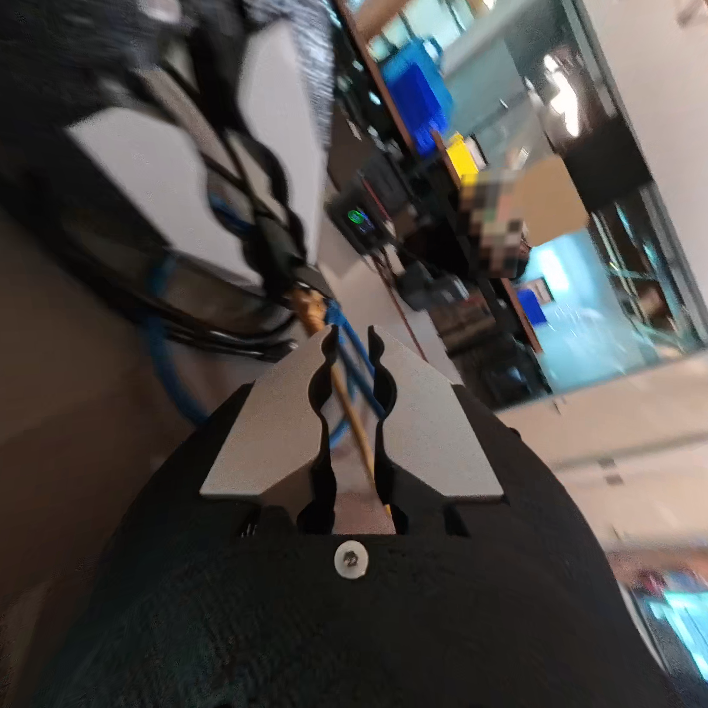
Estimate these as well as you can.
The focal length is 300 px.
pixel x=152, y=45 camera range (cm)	7.5
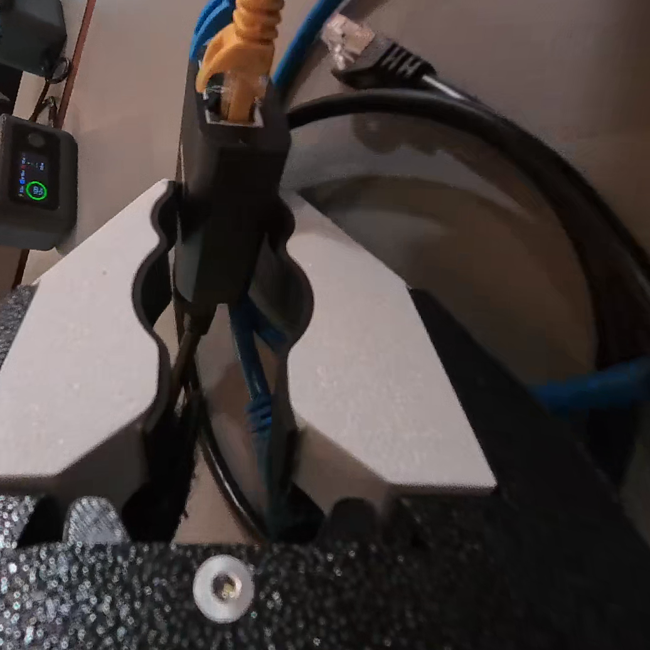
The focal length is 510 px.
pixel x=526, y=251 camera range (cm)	11.6
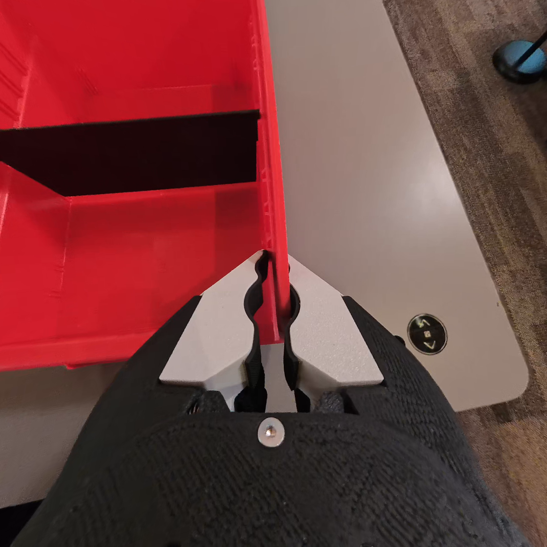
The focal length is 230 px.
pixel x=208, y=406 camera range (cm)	5.8
